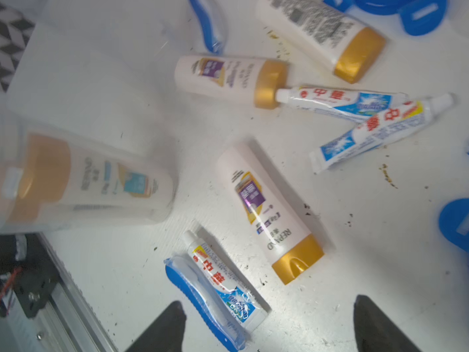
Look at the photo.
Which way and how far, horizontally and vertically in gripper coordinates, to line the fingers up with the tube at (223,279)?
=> left by 3.0 cm and down by 7.2 cm
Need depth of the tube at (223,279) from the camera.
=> 19.9 cm
